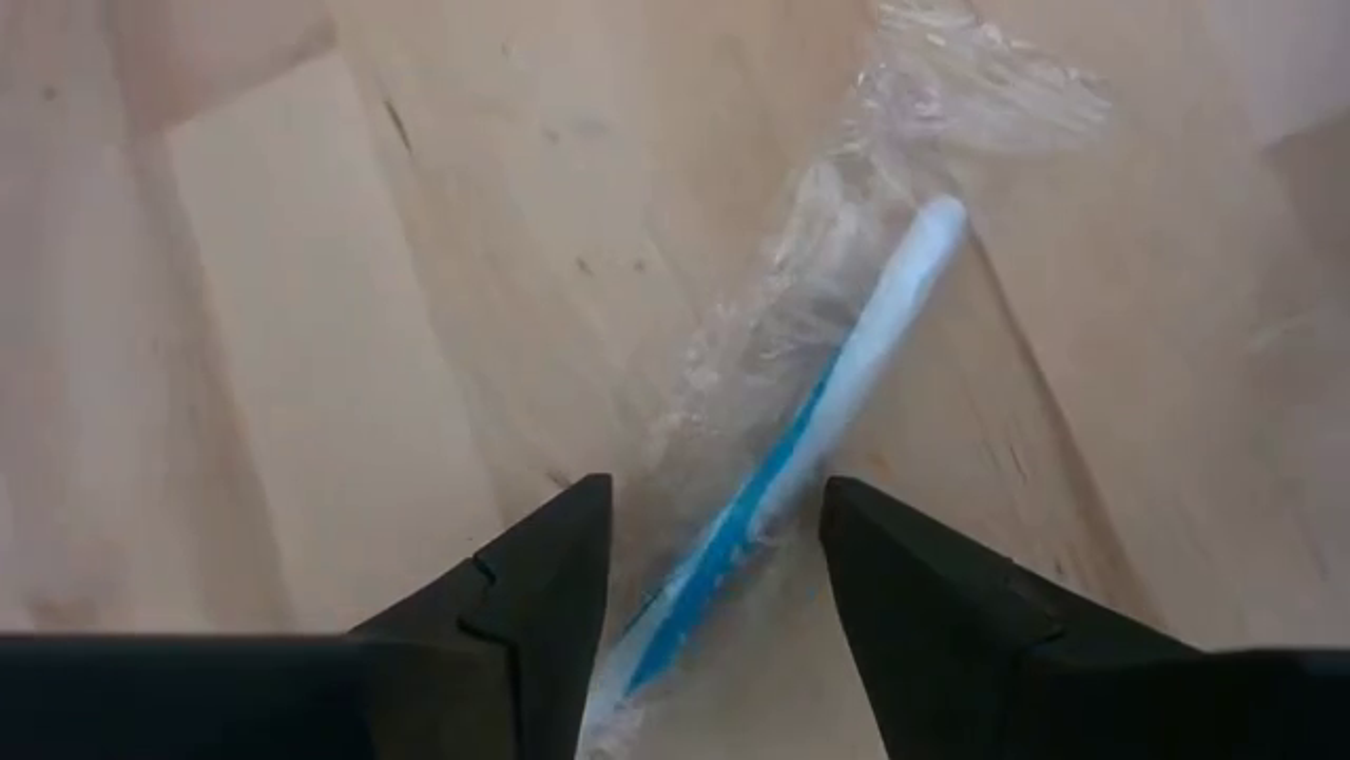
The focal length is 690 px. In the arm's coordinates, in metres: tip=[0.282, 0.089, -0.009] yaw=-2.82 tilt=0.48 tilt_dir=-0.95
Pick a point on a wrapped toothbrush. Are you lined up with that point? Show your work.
Wrapped toothbrush: at (813, 433)
Going straight down, the gripper lands at: (737, 500)
Error right in the picture ≈ 0.012 m
Error up in the picture ≈ 0.011 m
Picture right, in the arm's axes = (cos(yaw), sin(yaw)) = (cos(-2.82), sin(-2.82)) = (-0.949, -0.316)
Picture up, in the arm's axes = (-sin(yaw), cos(yaw)) = (0.316, -0.949)
Move = error right * picture right + error up * picture up = 0.012 * (-0.949, -0.316) + 0.011 * (0.316, -0.949) = (-0.008, -0.014) m
Target = tip + move = (0.282, 0.089) + (-0.008, -0.014) = (0.274, 0.075) m
Length of the move = sqrt((-0.008)^2 + (-0.014)^2) = 0.016 m
Lined up (within 0.02 m)? 0.016 < 0.02, so yes
